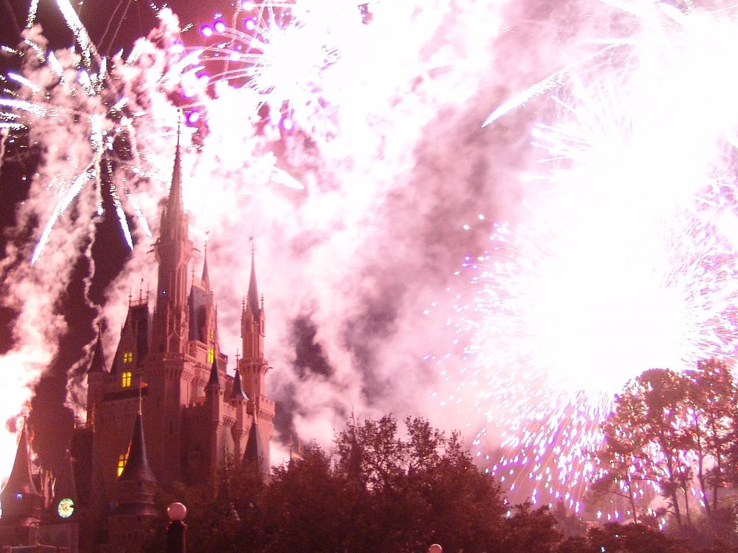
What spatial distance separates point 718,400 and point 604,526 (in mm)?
14725

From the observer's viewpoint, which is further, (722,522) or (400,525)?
(722,522)

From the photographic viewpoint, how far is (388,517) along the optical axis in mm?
30330

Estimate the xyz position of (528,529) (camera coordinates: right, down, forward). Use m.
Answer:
(6.09, 9.61, 32.76)

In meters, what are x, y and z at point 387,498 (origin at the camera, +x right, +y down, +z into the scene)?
(0.67, 7.97, 31.02)

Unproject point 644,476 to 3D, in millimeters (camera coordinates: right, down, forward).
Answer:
(17584, 12716, 54414)

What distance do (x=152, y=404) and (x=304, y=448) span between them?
4153 centimetres

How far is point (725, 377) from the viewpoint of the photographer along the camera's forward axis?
51102 millimetres

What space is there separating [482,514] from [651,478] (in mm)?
26719

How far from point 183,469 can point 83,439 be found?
8870mm

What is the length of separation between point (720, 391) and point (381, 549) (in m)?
30.0

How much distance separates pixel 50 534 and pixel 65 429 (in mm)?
16183

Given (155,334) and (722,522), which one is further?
(155,334)

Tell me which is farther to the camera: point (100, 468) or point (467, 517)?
point (100, 468)

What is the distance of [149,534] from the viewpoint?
5941 centimetres

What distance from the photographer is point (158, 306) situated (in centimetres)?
7940

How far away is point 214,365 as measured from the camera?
7909 centimetres

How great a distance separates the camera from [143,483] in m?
67.3

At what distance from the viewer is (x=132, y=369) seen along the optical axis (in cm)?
7939

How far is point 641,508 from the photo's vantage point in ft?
263

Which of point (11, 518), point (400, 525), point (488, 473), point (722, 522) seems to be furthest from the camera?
point (11, 518)

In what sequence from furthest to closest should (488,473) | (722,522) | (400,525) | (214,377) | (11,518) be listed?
1. (214,377)
2. (11,518)
3. (722,522)
4. (488,473)
5. (400,525)

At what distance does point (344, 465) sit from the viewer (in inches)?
1313
